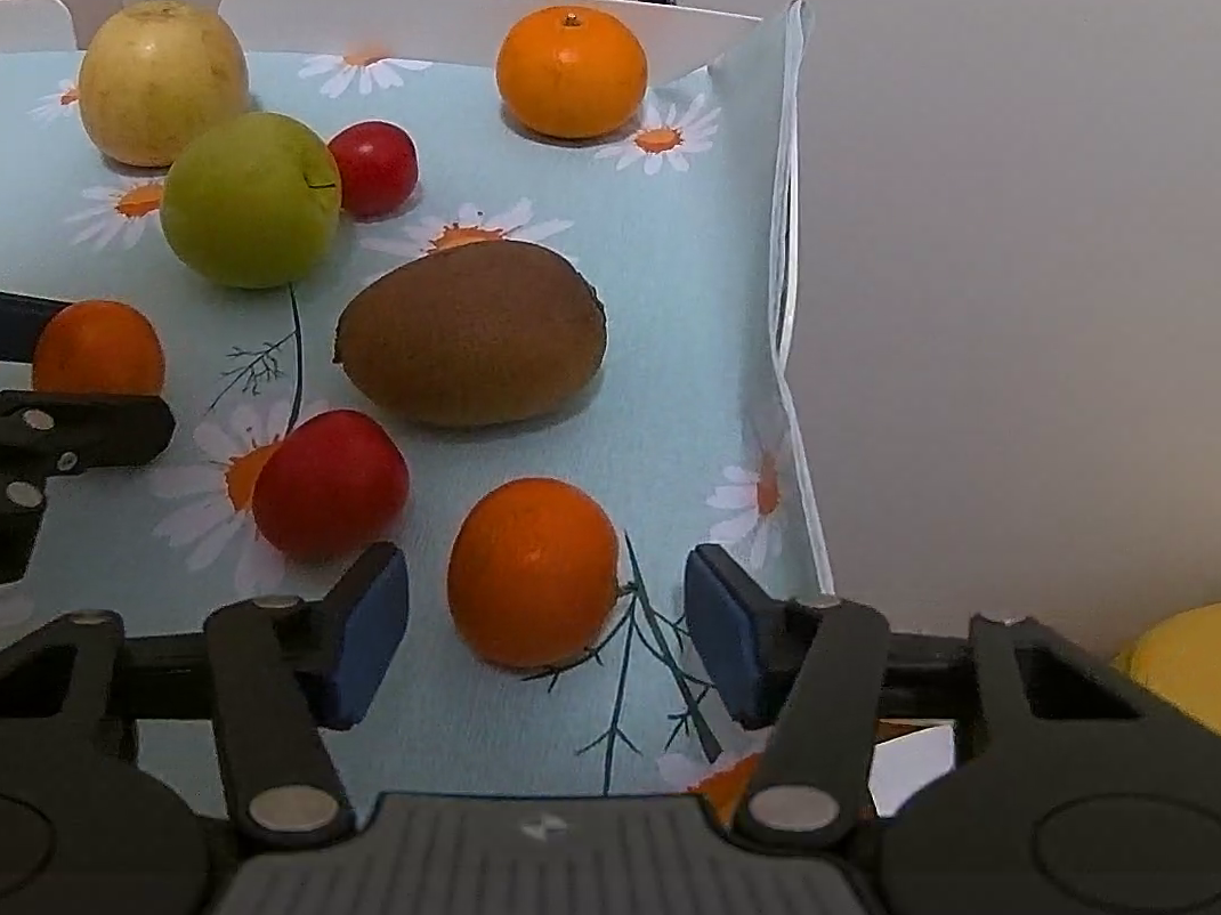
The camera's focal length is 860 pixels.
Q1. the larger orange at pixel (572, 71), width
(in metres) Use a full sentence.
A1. A gripper closing on the larger orange at pixel (572, 71) needs an opening of about 0.059 metres.

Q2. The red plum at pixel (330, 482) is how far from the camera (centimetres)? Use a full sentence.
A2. In camera coordinates, the red plum at pixel (330, 482) has a depth of 17.7 centimetres.

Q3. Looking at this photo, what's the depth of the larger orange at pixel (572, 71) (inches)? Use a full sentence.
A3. Relative to the camera, the larger orange at pixel (572, 71) sits at a depth of 12.1 inches.

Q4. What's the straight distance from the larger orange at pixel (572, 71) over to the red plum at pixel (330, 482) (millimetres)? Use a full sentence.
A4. The red plum at pixel (330, 482) lies at a distance from the larger orange at pixel (572, 71) of about 194 millimetres.

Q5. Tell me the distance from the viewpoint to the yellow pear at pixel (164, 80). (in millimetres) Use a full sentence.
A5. The yellow pear at pixel (164, 80) is at a depth of 289 millimetres.

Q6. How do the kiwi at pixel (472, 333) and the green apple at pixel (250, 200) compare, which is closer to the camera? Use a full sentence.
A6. From the camera's viewpoint, the closer of the kiwi at pixel (472, 333) and the green apple at pixel (250, 200) is the kiwi.

